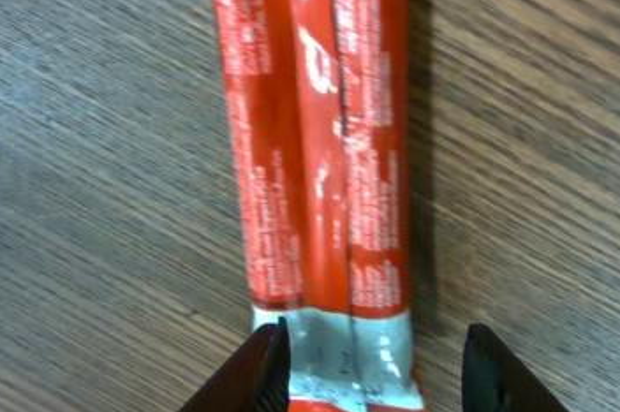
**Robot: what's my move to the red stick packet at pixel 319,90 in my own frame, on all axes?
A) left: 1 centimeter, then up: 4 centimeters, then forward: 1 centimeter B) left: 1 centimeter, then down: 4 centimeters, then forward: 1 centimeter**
A

